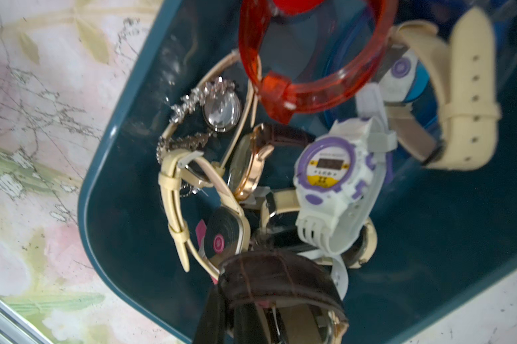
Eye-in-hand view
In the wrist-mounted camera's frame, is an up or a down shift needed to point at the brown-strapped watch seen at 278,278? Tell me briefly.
Needs to go up.
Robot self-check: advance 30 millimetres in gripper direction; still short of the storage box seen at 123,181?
yep
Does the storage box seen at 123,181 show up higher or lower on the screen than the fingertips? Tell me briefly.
The storage box seen at 123,181 is higher in the frame.
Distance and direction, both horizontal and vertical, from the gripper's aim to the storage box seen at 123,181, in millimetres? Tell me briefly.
That's 59 millimetres left and 25 millimetres up.
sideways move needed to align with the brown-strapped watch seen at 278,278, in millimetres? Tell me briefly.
Around 20 millimetres right.
